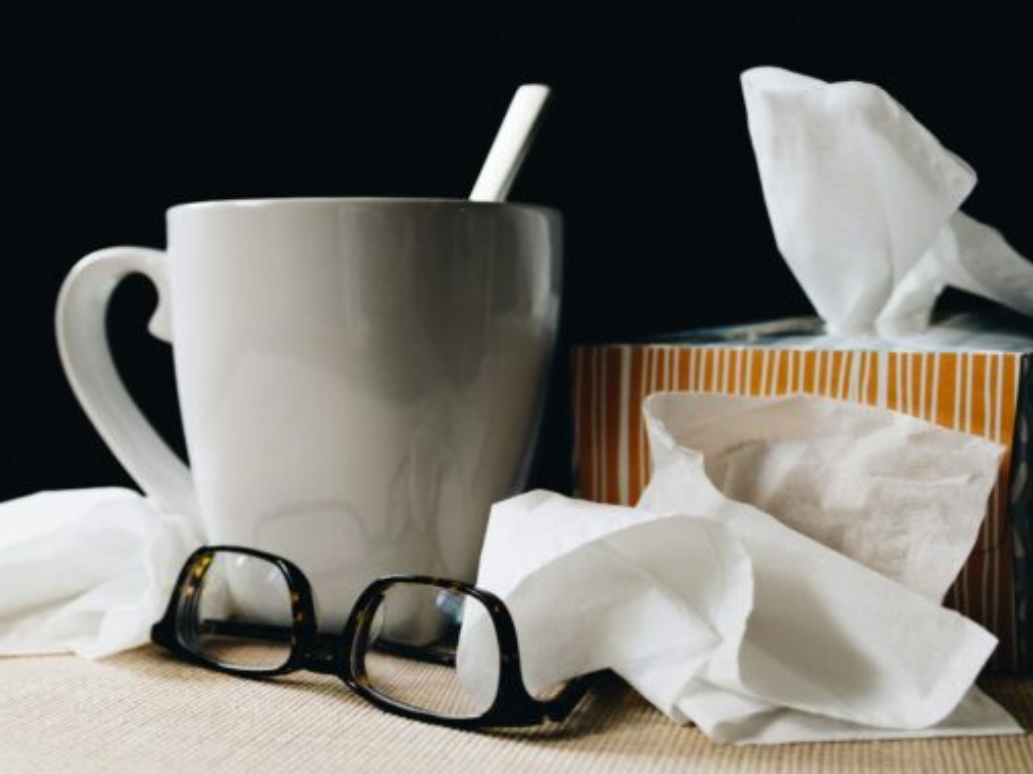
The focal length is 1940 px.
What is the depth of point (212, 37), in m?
0.645
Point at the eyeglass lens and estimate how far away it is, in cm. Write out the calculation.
Location: (430, 650)
Edge pixels: (369, 614), (496, 689)
Size in pixels = √((496 - 369)² + (689 - 614)²) = 147 px
Actual size ≈ 3.5 cm
Depth = focal length · actual size / size in pixels = 1940 · 3.5 / 147 = 46.2 cm
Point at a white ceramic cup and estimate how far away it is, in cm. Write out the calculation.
Location: (335, 373)
Edge pixels: (66, 373), (547, 373)
Size in pixels = 547 - 66 = 481 px
Actual size ≈ 11.8 cm
Depth = focal length · actual size / size in pixels = 1940 · 11.8 / 481 = 47.6 cm
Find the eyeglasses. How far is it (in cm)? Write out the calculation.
Location: (375, 640)
Edge pixels: (172, 599), (583, 689)
Size in pixels = √((583 - 172)² + (689 - 599)²) = 421 px
Actual size ≈ 10.2 cm
Depth = focal length · actual size / size in pixels = 1940 · 10.2 / 421 = 47.0 cm
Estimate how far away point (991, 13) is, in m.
0.590
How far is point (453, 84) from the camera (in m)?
0.625
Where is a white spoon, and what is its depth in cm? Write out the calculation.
Location: (510, 143)
Edge pixels: (485, 200), (538, 84)
Size in pixels = √((538 - 485)² + (200 - 84)²) = 128 px
Actual size ≈ 3.4 cm
Depth = focal length · actual size / size in pixels = 1940 · 3.4 / 128 = 51.5 cm
